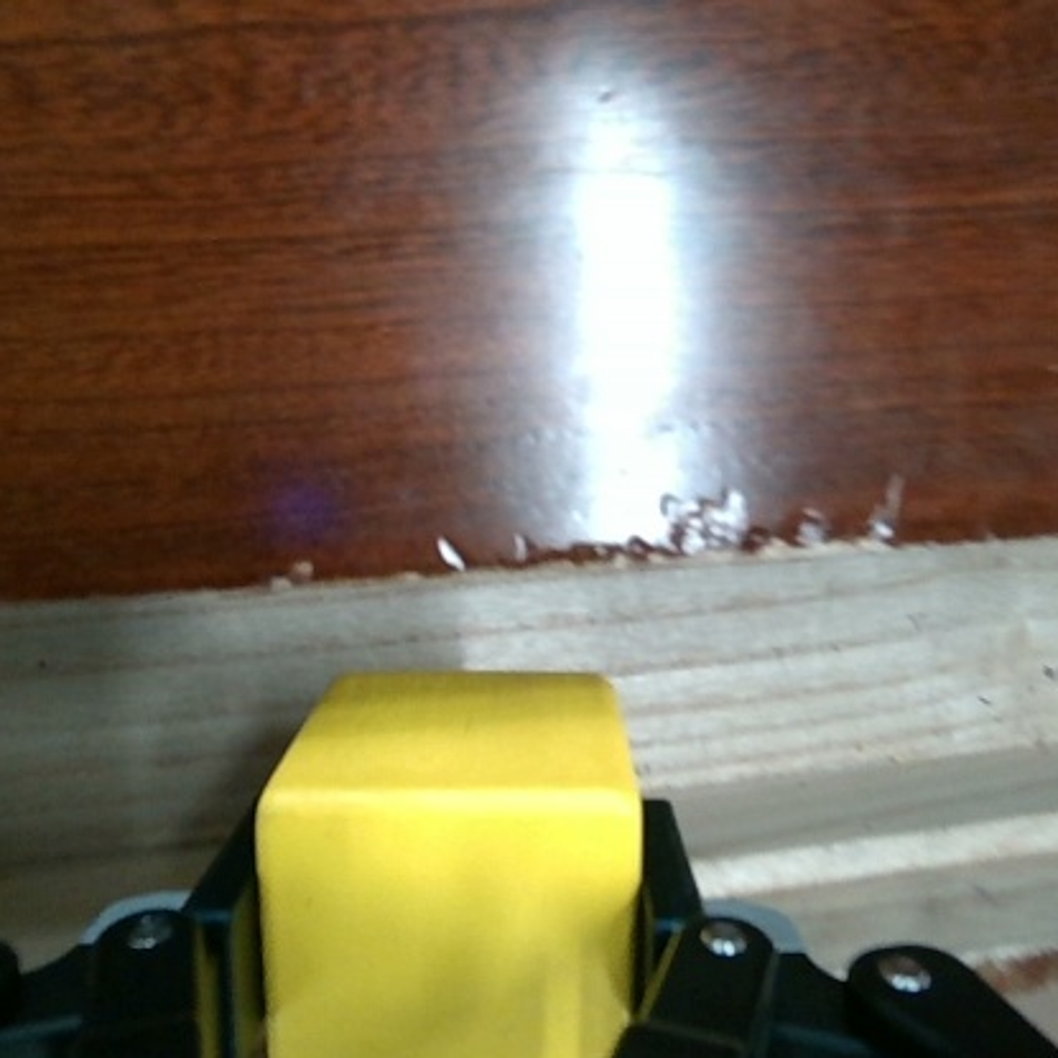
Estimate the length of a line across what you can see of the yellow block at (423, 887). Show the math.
Physical span ≈ 4.9 cm
Edge pixels: (261, 887), (638, 887)
Apparent span = 638 - 261 = 377 px
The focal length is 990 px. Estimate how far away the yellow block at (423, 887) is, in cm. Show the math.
Distance = focal length · physical span / apparent span = 990 · 4.9 / 377 = 12.9 cm
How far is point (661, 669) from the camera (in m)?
0.24
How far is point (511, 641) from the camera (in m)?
0.24
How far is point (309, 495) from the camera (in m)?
0.14
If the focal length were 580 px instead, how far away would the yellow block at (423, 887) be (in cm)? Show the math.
Distance = focal length · physical span / apparent span = 580 · 4.9 / 377 = 7.5 cm
